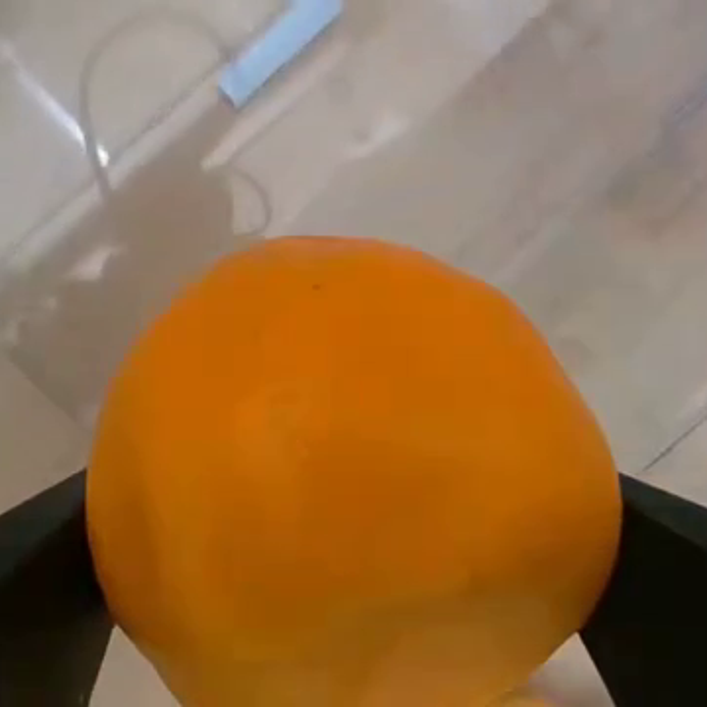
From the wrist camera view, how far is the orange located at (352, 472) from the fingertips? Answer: Around 4.4 centimetres
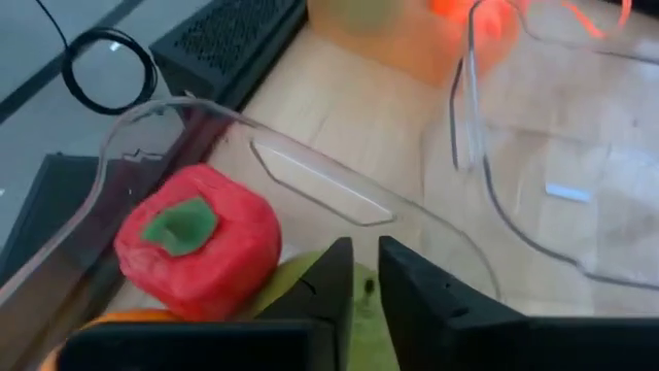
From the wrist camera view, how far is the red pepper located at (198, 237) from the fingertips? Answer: Around 7.4 centimetres
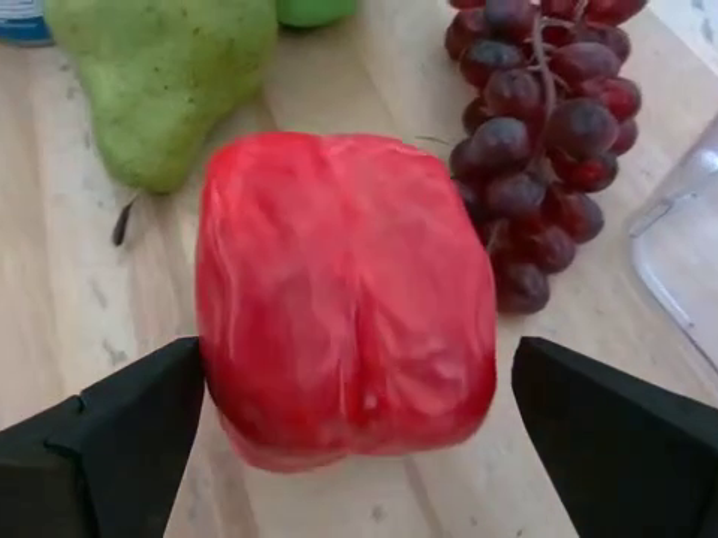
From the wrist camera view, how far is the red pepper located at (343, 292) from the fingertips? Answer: Around 2.0 centimetres
